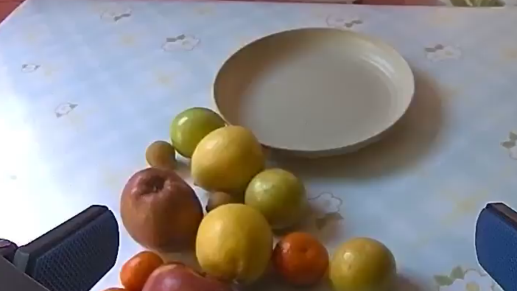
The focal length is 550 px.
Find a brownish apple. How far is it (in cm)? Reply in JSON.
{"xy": [161, 208], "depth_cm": 38.3}
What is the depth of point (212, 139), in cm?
43.9
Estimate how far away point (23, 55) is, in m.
0.650
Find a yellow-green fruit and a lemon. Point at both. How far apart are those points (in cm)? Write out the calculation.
Yellow-green fruit: at (361, 270), depth ≈ 34.7 cm
Lemon: at (235, 243), depth ≈ 35.7 cm
Gap in the image plane ≈ 8.6 cm
Depth gap = 35.7 − 34.7 = 1.0 cm
Straight-line distance = √(gap in the image plane² + depth gap²) = √(8.6² + 1.0²) = 8.7 cm
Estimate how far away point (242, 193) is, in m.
0.435
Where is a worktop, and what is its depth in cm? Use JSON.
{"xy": [507, 96], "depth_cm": 53.9}
